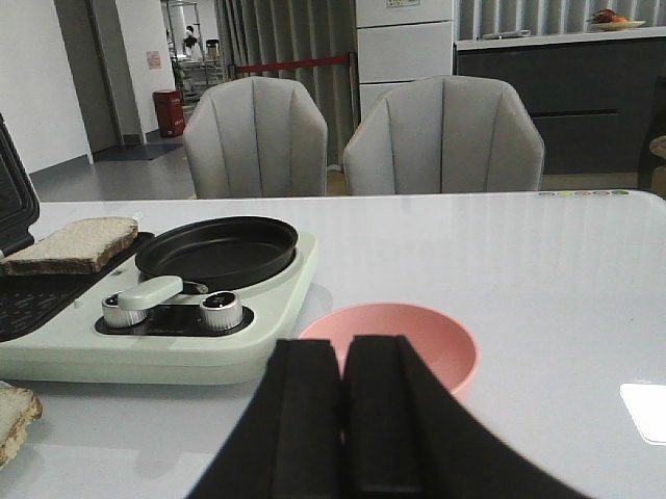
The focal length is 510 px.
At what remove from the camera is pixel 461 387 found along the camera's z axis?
315 millimetres

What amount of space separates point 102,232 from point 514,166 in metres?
0.935

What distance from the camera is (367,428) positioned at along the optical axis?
8.5 centimetres

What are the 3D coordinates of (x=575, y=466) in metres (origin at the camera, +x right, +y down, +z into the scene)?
(0.157, 0.146, 0.330)

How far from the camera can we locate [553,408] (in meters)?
0.379

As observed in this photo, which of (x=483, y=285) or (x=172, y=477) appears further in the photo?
(x=483, y=285)

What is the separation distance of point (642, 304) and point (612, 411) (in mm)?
181

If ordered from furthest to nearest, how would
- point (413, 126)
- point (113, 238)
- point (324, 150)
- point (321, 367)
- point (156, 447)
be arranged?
1. point (324, 150)
2. point (413, 126)
3. point (113, 238)
4. point (156, 447)
5. point (321, 367)

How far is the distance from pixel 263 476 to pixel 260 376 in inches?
14.79

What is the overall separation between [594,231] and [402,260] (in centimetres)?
27.0

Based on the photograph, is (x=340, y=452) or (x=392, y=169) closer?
(x=340, y=452)

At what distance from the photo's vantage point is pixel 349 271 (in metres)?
0.628

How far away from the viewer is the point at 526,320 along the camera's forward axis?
495mm

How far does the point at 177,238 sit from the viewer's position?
0.575 metres

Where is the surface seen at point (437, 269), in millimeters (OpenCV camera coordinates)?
(129, 39, 614)

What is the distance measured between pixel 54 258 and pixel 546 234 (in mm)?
598

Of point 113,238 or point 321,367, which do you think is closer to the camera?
point 321,367

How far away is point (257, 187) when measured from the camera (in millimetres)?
1870

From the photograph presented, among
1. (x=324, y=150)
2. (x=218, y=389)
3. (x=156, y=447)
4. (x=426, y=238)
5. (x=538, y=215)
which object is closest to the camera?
(x=156, y=447)

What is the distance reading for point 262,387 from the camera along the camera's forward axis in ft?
0.312

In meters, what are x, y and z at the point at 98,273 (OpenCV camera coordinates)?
(-0.237, 0.037, 0.528)

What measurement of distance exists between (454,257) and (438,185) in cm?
73.4

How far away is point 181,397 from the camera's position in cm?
42.3
